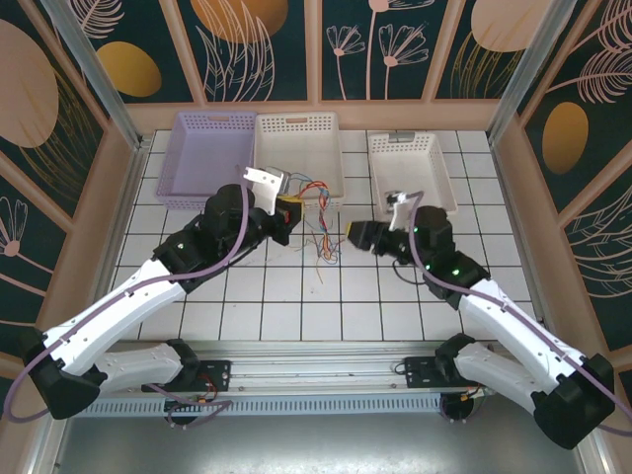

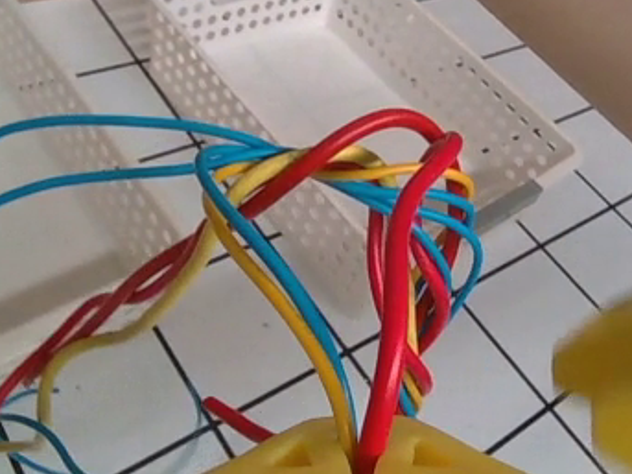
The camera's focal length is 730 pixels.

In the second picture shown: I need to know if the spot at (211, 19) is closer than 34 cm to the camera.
No
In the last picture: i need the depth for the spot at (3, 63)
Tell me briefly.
53.3 cm.
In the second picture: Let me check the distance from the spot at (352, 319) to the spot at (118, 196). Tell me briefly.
17.2 cm or so.
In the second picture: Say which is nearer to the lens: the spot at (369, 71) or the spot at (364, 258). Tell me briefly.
The spot at (364, 258), it seems.
